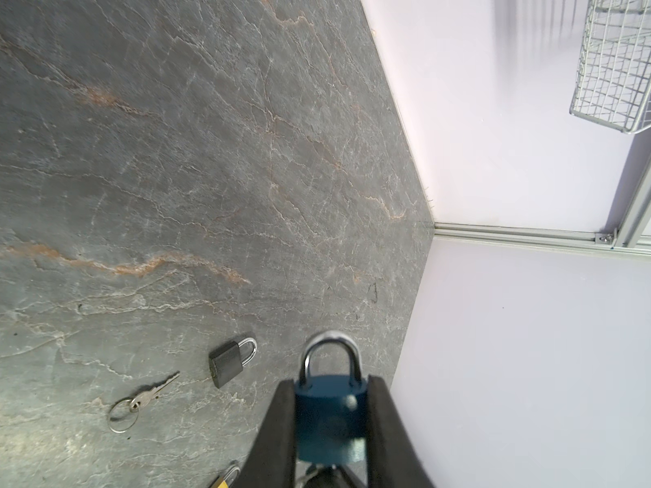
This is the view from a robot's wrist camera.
Of point x=510, y=143 and the dark grey padlock near x=230, y=363, the more distant from the viewpoint is point x=510, y=143.
The distance between the camera and point x=632, y=275 comes out to 58.2 centimeters.
Comparing the blue padlock near x=328, y=418 and point x=560, y=225, the smaller distance from the camera belongs to the blue padlock near x=328, y=418.
In terms of distance to the camera, between point x=461, y=244 and point x=253, y=99 the larger belongs to point x=461, y=244.
Point x=597, y=375 lies at roughly 53.6 centimeters from the camera.
